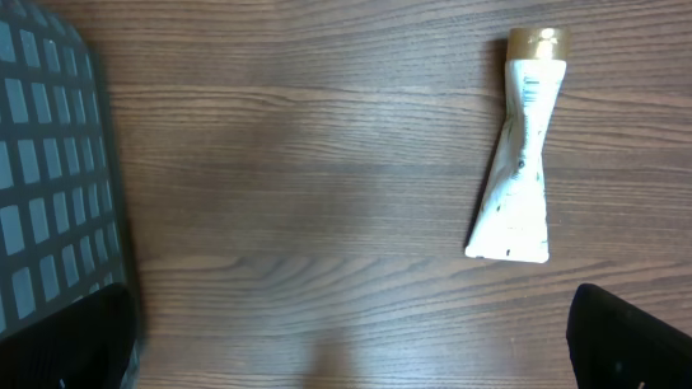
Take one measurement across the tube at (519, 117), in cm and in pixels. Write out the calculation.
Actual span ≈ 20.4 cm
Edge pixels: (506, 259), (528, 28)
Span in pixels = √((528 - 506)² + (259 - 28)²) = 232 px
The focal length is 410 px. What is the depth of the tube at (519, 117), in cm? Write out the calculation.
Distance from the camera = focal length · actual span / span in pixels = 410 · 20.4 / 232 = 36.1 cm
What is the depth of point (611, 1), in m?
0.381
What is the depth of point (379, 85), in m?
0.386
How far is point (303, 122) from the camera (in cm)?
38.9
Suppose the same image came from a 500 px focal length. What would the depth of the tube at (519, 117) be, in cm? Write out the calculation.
Distance from the camera = focal length · actual span / span in pixels = 500 · 20.4 / 232 = 44.0 cm
